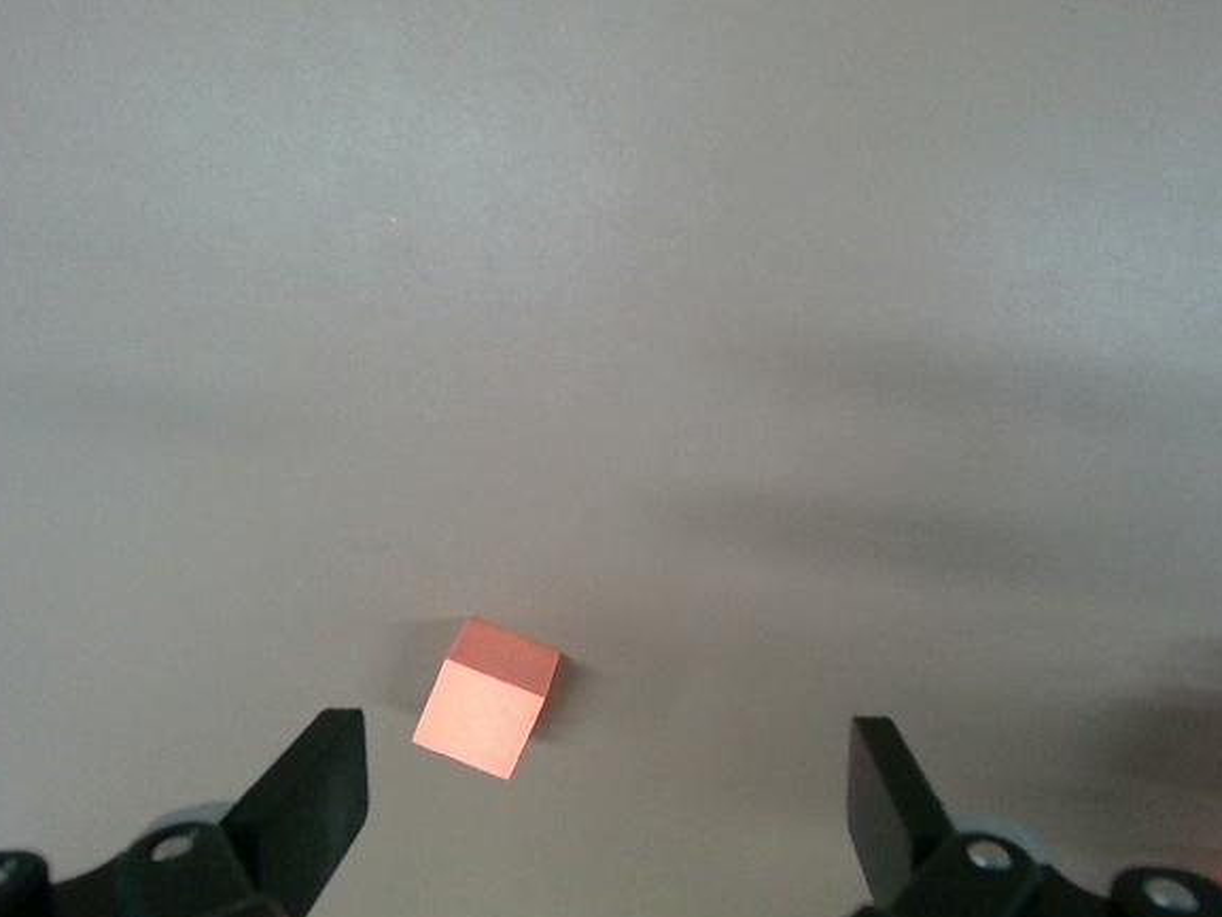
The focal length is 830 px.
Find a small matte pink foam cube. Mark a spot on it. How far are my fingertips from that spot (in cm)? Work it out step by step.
Where the fingertips would meet: at (608, 759), depth ≈ 16.4 cm
Small matte pink foam cube: at (495, 678), depth ≈ 47.6 cm
Forward = object depth - fingertip depth = 47.6 - 16.4 = 31.2 cm
Right of the fingertips ≈ -8.5 cm
Down from the fingertips ≈ 7.1 cm
Total distance = √(forward² + right² + down²) = √(31.2² + (-8.5)² + 7.1²) = 33.1 cm
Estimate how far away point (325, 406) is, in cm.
49.7
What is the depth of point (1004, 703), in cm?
53.1
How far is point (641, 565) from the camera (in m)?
0.515
